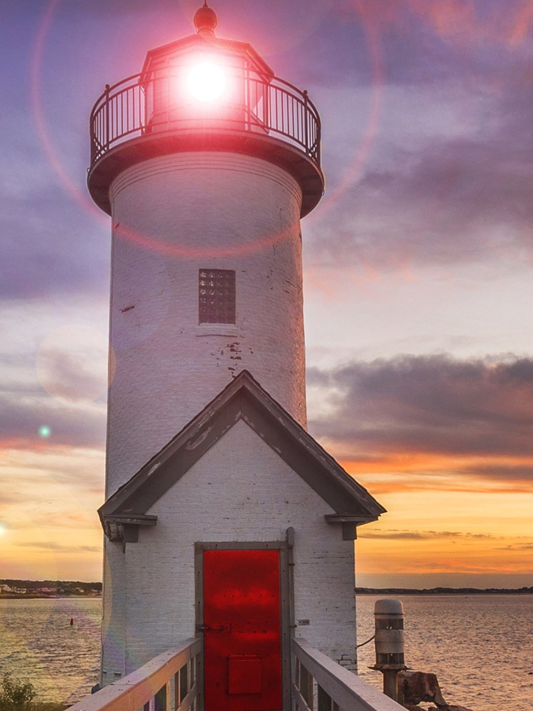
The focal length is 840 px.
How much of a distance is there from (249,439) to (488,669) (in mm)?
38683

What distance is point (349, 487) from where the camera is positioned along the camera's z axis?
38.2ft

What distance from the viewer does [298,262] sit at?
54.8 feet

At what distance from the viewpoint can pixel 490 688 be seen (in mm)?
35650

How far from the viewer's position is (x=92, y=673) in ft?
130

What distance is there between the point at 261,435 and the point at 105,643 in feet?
13.3

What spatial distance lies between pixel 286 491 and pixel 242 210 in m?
6.18

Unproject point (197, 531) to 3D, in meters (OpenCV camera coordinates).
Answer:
(-0.97, 2.48, 11.56)

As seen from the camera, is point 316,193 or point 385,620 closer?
point 385,620

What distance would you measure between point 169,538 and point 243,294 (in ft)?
17.5

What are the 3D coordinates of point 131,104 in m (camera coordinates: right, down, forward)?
(-2.59, -4.64, 17.03)

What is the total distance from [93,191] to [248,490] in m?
8.32

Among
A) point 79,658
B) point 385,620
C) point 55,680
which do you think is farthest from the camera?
point 79,658

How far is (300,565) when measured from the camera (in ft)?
37.7

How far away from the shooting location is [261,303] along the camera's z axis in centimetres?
1545

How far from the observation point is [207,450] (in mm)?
11873

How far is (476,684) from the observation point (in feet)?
121

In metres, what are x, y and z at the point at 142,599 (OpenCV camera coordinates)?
(-1.73, 3.38, 11.25)

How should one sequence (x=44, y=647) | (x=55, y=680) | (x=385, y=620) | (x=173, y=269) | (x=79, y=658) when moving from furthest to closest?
(x=44, y=647)
(x=79, y=658)
(x=55, y=680)
(x=173, y=269)
(x=385, y=620)

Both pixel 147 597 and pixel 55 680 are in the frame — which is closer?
pixel 147 597

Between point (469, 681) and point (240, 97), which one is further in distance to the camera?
point (469, 681)

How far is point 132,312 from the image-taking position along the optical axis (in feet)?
50.8

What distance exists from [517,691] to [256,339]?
27229mm
